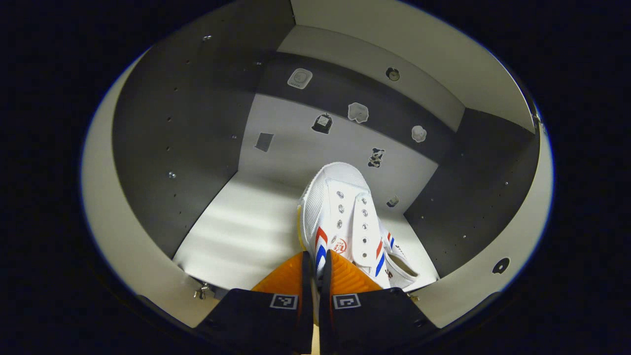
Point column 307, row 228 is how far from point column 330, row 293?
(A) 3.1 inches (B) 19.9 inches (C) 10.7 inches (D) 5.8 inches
A
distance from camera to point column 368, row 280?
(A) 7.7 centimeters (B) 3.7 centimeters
A
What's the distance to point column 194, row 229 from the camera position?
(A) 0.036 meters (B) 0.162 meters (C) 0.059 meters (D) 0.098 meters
B
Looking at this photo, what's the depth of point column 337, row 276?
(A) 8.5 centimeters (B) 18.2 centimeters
A
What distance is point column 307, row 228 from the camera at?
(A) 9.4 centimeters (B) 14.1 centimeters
B
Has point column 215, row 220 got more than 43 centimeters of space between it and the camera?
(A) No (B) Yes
A
